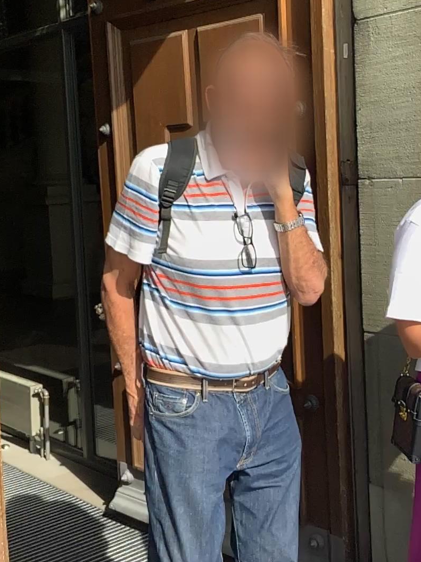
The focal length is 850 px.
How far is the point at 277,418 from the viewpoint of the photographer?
2170 millimetres

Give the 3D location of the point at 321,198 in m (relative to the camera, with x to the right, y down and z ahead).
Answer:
(0.37, -0.27, 2.82)

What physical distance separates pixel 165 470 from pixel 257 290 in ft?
1.52

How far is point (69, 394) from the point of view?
460 cm

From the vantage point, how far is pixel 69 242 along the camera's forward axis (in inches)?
179

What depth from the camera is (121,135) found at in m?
3.53

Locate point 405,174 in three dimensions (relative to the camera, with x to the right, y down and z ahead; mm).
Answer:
(604, -329, 2602)

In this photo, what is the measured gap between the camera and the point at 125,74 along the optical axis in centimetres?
351

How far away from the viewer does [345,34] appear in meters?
2.72

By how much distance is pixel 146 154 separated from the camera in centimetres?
192

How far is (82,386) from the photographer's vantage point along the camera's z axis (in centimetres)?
460

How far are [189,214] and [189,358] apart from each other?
330mm

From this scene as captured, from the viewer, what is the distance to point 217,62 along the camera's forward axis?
3.10 meters

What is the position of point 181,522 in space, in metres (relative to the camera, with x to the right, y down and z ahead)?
(-0.06, 0.55, 1.97)
